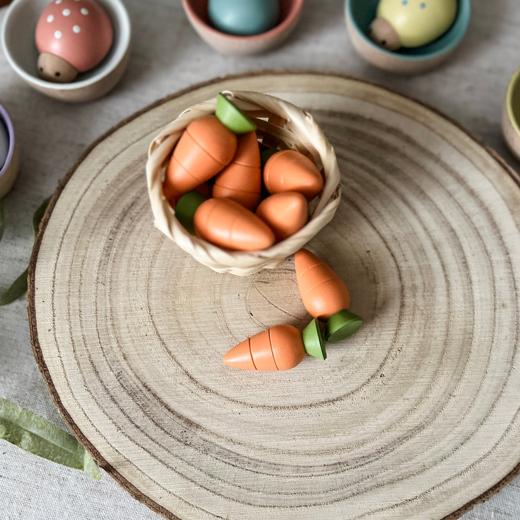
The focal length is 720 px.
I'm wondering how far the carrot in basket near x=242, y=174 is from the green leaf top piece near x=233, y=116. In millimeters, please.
33 millimeters
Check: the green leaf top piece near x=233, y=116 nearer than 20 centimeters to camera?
no
